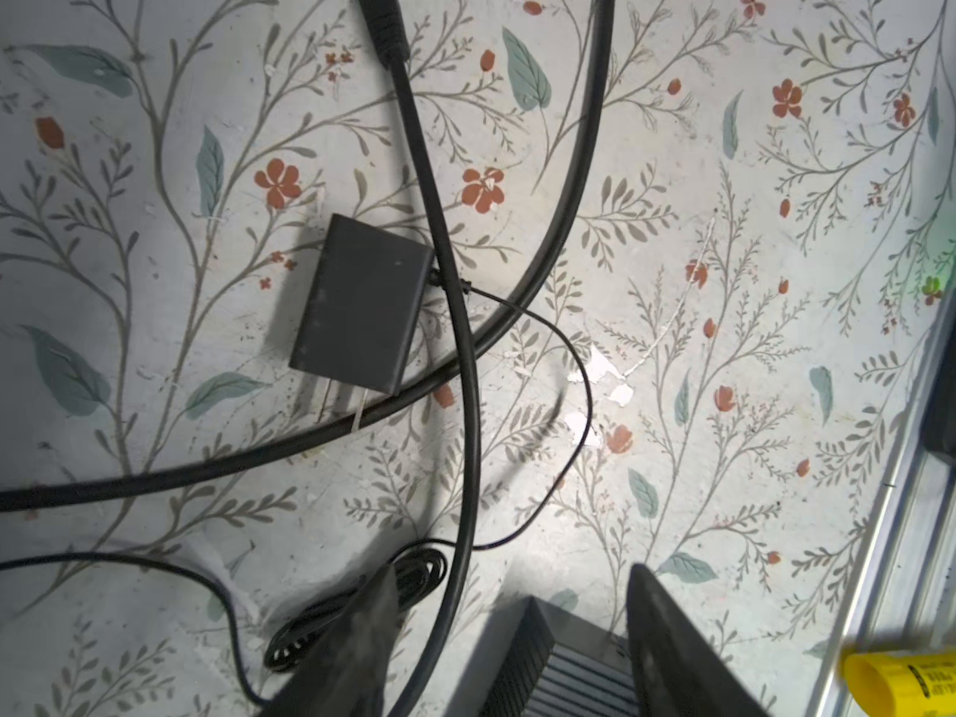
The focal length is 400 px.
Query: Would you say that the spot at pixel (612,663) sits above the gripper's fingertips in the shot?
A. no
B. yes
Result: A. no
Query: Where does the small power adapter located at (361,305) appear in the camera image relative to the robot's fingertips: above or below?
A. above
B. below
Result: A. above
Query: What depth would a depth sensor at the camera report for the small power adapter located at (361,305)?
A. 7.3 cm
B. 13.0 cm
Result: B. 13.0 cm
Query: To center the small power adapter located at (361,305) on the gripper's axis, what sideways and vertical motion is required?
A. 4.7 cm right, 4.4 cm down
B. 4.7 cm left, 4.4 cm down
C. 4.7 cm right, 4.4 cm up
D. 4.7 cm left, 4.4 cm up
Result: D. 4.7 cm left, 4.4 cm up
